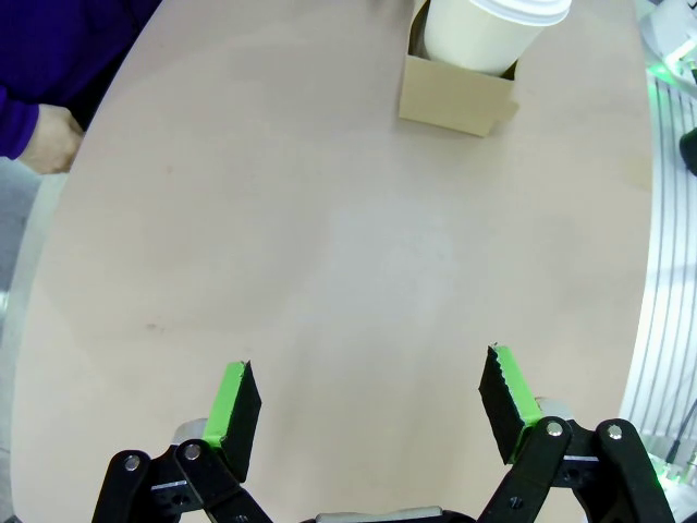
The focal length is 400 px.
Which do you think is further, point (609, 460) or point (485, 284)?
point (485, 284)

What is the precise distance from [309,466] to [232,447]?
0.231m

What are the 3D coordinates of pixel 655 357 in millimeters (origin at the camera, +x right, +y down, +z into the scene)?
(434, 128, 429)

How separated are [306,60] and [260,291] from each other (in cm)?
23.2

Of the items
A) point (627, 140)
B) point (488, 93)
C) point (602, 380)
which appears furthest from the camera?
point (627, 140)

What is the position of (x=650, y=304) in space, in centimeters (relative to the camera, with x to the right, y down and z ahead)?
(43.0, 5.3, 44.4)

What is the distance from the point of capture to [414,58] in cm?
25.3

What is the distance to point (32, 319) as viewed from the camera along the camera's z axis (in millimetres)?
331

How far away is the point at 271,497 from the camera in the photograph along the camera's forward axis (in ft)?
0.972

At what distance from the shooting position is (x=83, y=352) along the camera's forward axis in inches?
12.74

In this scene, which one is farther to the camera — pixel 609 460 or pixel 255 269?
pixel 255 269

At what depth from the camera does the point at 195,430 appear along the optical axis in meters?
0.100

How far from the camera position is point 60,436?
31.1 cm

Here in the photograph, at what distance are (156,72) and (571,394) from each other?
53.1cm

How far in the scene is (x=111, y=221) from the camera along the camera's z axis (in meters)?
0.343

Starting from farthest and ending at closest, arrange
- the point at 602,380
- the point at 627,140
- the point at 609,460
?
1. the point at 627,140
2. the point at 602,380
3. the point at 609,460

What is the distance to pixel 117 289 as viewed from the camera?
33.2 cm

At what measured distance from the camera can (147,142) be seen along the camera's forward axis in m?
0.354

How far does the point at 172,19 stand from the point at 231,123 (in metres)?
0.196

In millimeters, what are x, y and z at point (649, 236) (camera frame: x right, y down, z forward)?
(302, -30, 314)

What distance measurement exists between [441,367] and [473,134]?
8.23 inches

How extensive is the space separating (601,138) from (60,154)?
0.634m

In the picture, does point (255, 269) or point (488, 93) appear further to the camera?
point (255, 269)
